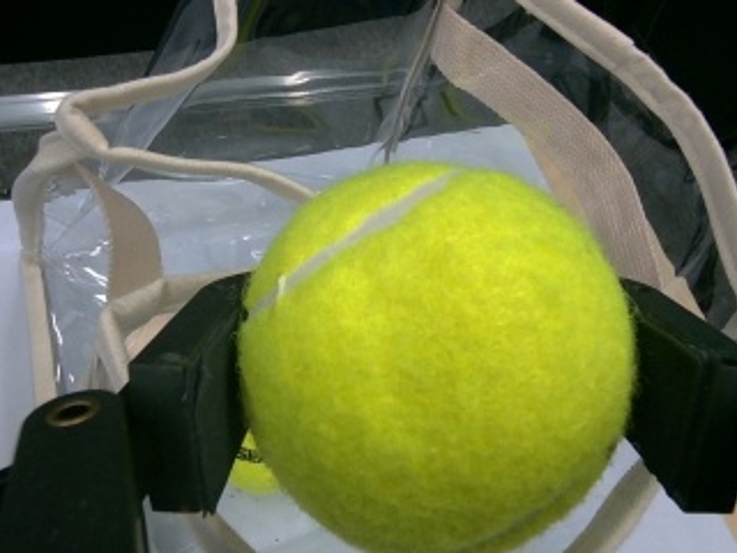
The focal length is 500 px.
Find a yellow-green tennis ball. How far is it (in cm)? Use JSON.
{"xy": [438, 328], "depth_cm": 6.7}
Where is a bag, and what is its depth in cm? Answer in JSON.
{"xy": [542, 97], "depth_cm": 21.8}
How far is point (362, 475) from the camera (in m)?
0.069
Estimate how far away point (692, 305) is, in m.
0.412
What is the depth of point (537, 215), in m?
0.077
